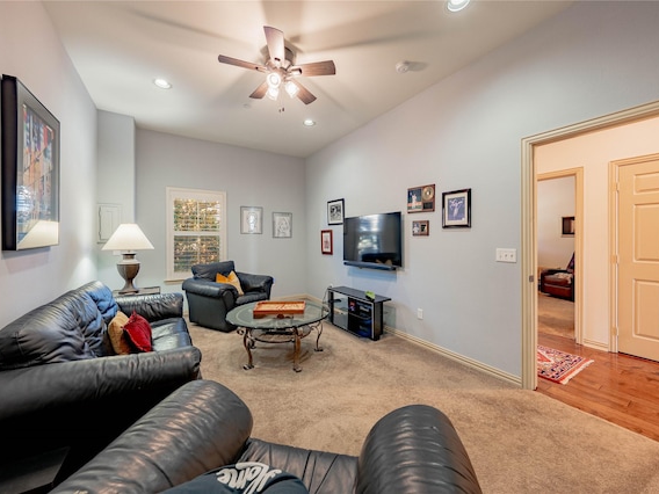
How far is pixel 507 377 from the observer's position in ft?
8.01

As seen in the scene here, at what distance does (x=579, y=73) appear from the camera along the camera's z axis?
6.73 ft

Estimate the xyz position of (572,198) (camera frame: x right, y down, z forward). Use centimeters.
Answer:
(552, -110, 637)

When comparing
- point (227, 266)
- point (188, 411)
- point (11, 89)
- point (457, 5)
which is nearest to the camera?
point (188, 411)

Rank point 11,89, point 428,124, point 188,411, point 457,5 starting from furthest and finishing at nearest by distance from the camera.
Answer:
point 428,124
point 457,5
point 11,89
point 188,411

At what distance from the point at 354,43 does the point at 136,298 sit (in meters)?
3.21

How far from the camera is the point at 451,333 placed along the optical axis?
2.92 metres

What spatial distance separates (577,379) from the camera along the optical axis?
2506 millimetres

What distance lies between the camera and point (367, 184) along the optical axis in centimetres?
404

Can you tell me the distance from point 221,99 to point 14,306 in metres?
2.80

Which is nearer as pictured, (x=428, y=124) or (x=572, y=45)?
(x=572, y=45)

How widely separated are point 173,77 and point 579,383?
4857 mm

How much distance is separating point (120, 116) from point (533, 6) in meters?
4.67

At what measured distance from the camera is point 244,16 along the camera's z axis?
2.05 meters

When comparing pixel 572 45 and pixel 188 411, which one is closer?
pixel 188 411

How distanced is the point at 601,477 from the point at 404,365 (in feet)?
4.70

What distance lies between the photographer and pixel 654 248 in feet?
9.30

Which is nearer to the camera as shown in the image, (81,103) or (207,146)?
(81,103)

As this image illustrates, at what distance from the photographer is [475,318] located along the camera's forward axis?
107 inches

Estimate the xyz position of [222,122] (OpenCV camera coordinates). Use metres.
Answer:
(-1.57, -1.81, 3.90)

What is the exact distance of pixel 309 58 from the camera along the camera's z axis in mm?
2562

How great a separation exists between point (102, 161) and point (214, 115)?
1.62 m

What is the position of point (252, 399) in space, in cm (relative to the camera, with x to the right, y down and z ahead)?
(-62, 122, 215)
